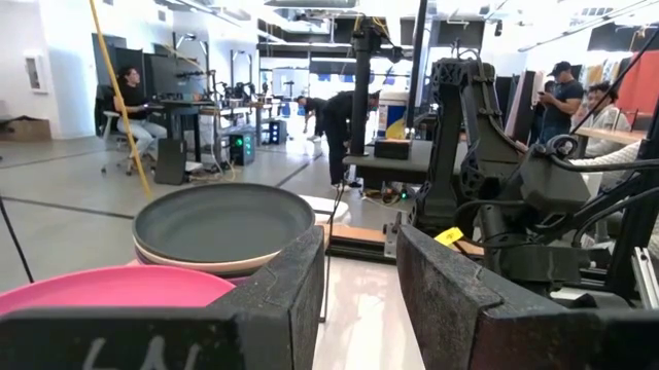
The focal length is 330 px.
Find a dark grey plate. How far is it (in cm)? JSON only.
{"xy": [222, 222], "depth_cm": 41.1}
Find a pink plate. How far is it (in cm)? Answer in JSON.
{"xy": [125, 286], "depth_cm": 25.6}
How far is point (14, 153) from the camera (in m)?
4.487
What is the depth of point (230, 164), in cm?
450.9
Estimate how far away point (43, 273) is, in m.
2.045
